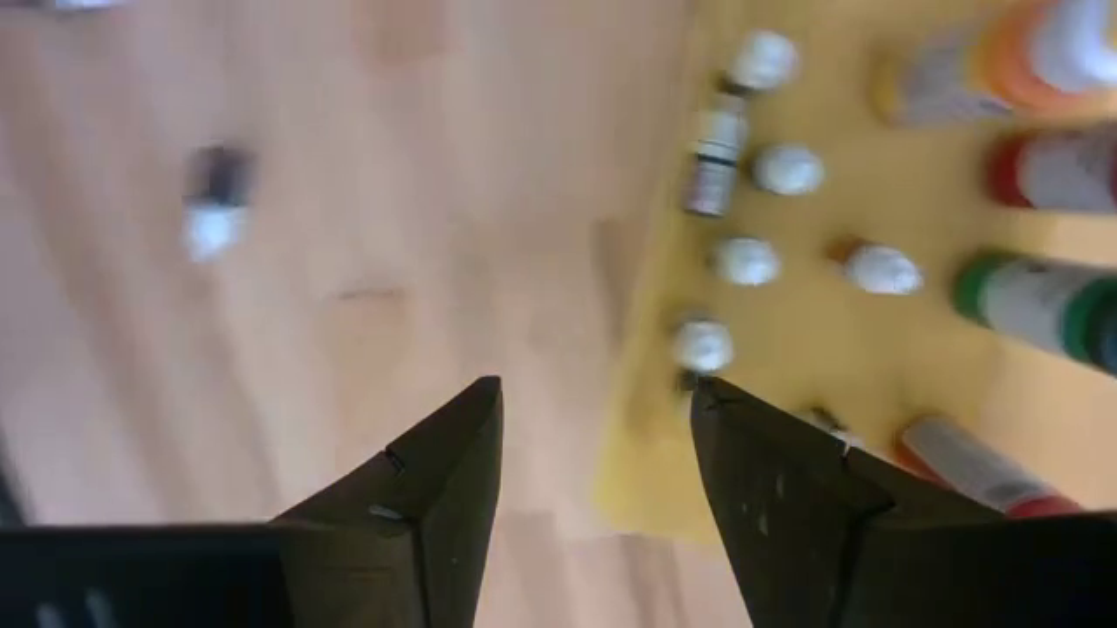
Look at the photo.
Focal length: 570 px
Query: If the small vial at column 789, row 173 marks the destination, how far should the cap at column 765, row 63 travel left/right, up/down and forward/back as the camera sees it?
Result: 1.1 cm to the right, 3.6 cm down, 0.7 cm forward
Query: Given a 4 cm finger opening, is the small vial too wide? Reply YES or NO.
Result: NO
